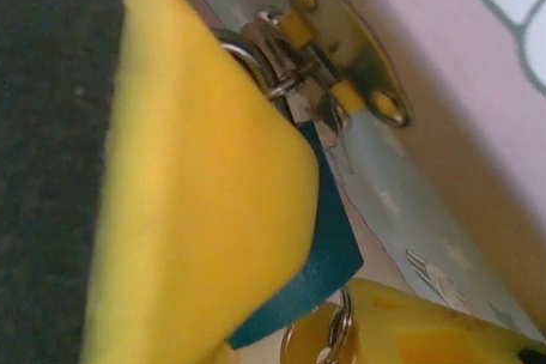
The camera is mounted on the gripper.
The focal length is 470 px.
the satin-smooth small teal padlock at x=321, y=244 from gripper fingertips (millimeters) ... 34
